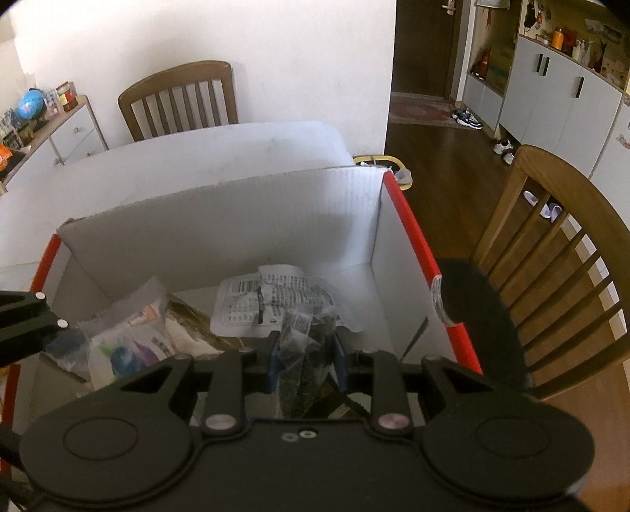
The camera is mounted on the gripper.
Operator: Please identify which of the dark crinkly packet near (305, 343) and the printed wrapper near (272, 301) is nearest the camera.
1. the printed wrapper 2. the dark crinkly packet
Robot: 2
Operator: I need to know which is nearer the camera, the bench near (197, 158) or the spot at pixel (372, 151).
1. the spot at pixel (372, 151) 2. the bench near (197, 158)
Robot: 2
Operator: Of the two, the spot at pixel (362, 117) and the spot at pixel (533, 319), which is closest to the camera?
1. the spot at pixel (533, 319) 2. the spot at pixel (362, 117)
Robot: 1
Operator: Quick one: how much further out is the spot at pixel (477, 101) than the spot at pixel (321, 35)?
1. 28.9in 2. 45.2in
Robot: 2
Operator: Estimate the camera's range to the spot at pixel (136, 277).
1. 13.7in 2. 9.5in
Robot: 2
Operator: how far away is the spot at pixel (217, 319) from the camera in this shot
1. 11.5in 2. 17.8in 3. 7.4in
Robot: 3
